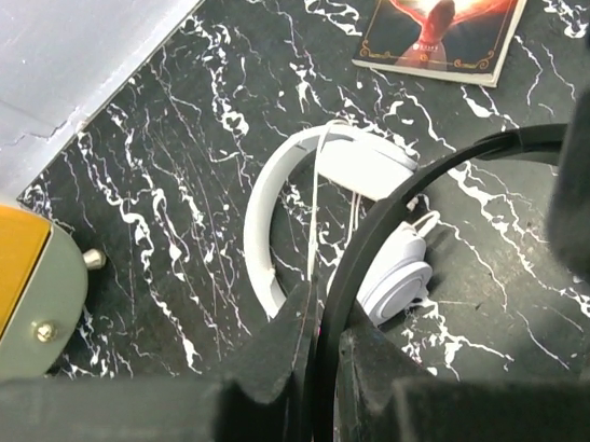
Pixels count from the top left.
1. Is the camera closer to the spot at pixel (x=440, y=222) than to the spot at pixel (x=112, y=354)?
yes
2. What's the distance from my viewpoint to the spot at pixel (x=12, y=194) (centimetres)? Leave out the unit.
70.1
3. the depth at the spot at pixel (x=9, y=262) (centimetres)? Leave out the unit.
46.7
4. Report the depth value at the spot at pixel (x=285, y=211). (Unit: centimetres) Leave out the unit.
47.5
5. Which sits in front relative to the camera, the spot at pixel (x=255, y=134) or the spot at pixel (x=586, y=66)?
spot at pixel (x=586, y=66)
